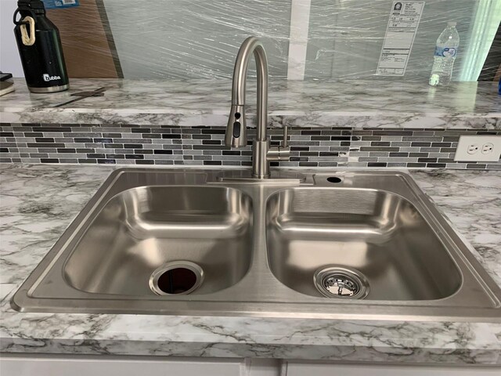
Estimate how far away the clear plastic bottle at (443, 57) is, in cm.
124.6
